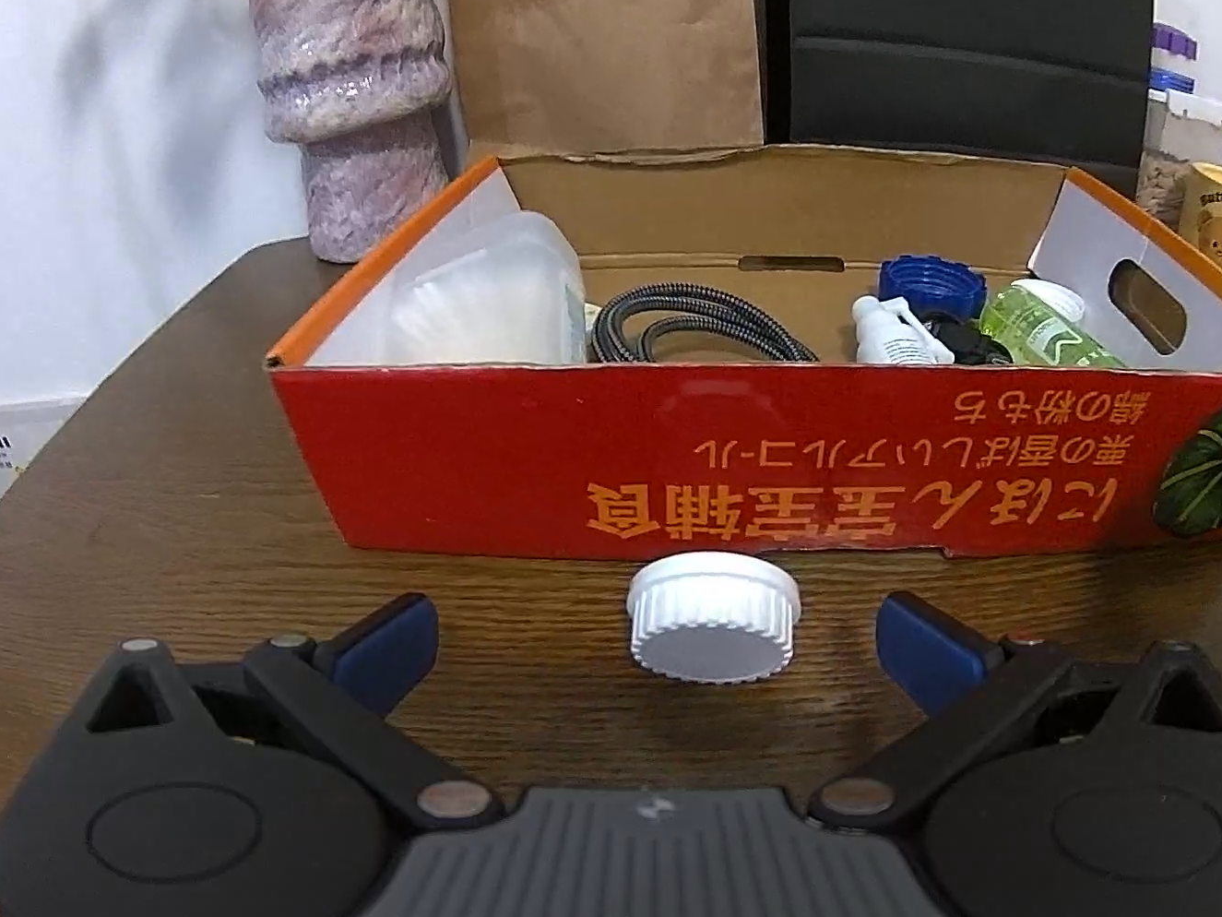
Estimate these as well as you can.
Is it false that the blue lid sits right of the photo's centre?
No.
If I tell someone to run a cable straight from the camera to one object, which needs less cable, the green bottle at pixel 1046,335 or the white ribbed cap at pixel 714,630?
The white ribbed cap.
Which half of the photo would a careless crop have to discard to lose the blue lid, left or right?
Right.
Does dragging the white spray bottle at pixel 894,339 rightward take it away from the middle of the image?
Yes.
Scanning this photo from top to bottom, which do you reach first, the white ribbed cap at pixel 714,630 or the white spray bottle at pixel 894,339?
The white spray bottle.
For the slowest grab of the green bottle at pixel 1046,335, should the gripper parked at the right or left edge of the picture be used?
Left.
